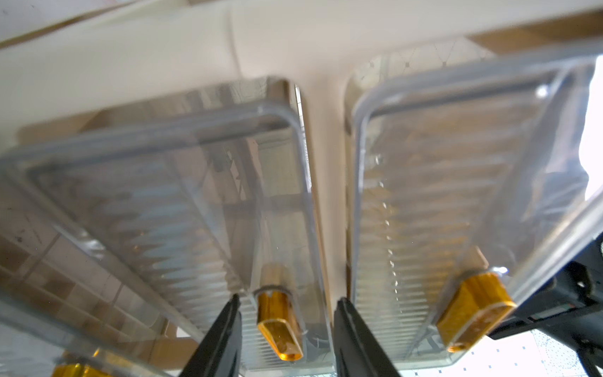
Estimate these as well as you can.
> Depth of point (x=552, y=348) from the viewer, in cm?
about 53 cm
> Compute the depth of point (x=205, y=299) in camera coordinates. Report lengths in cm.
about 10 cm
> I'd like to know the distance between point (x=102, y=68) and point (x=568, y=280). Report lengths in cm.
about 26 cm
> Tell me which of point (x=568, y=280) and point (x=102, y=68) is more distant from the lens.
point (x=568, y=280)
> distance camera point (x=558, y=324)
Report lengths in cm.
about 19 cm
